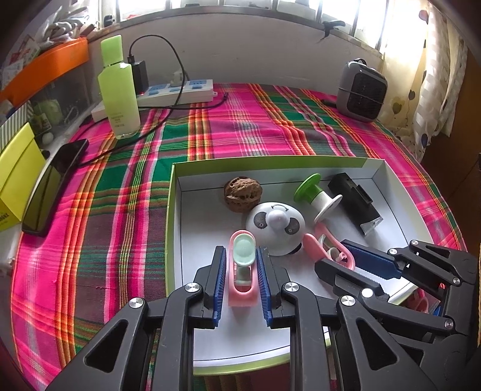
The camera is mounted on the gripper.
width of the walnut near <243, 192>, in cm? 3.0 centimetres
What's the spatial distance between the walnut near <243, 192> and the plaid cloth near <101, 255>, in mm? 135 millimetres
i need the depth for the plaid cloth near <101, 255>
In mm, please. 122 millimetres
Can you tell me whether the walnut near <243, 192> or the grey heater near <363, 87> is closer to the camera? the walnut
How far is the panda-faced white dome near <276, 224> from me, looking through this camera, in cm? 12.9 centimetres
